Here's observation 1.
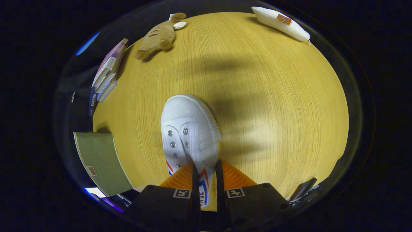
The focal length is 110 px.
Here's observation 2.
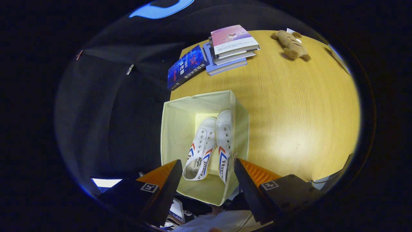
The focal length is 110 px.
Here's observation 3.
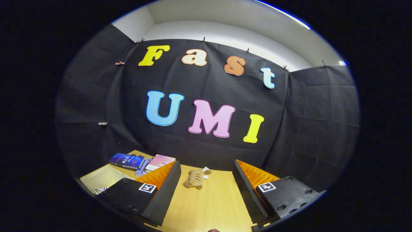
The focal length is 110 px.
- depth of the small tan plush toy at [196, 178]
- 56.4 cm
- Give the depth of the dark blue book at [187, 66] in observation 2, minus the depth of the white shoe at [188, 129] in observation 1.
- 29.6 cm
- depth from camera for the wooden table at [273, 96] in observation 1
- 14.1 cm
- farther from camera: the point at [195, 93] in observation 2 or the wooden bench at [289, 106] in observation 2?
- the point at [195, 93] in observation 2
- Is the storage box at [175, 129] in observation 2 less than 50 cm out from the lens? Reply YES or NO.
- YES
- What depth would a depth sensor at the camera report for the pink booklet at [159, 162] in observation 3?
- 61.5 cm
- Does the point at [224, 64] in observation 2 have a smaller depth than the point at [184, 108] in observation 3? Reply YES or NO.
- YES
